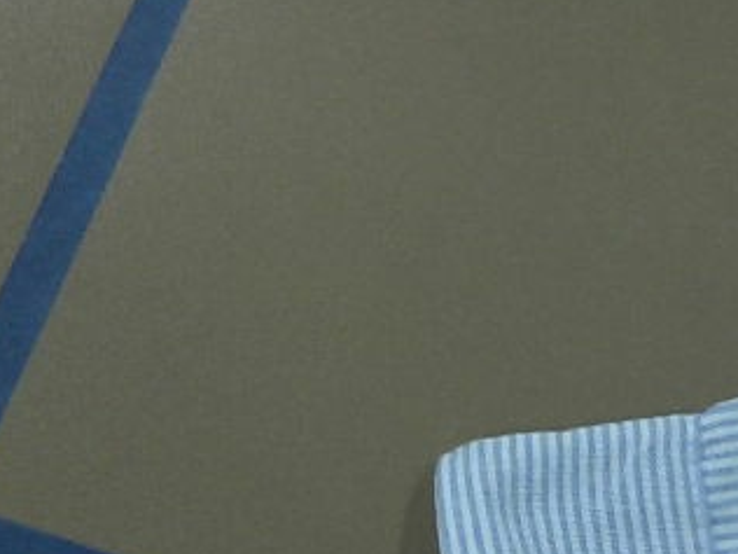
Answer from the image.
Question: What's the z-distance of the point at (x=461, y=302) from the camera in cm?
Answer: 19.1

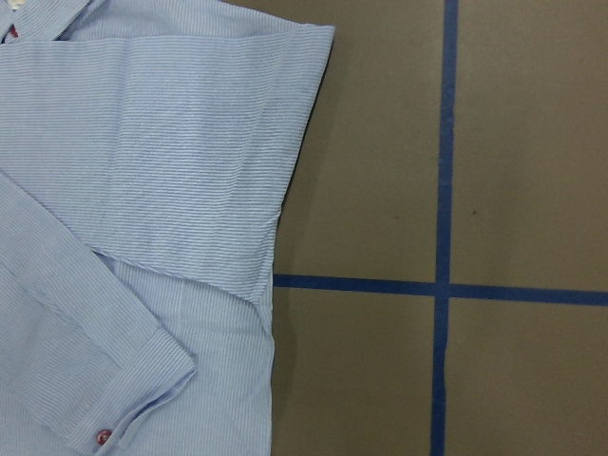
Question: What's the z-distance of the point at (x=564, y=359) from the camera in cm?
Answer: 30.0

